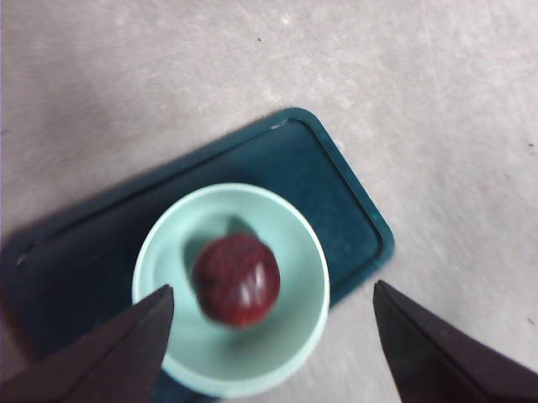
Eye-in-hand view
Prompt: left or right of the jaws: the plum
Response: Left

Prompt: Tell me how far into the scene the plum sits, measured from the camera. No need to be exact.
Response: ~9in

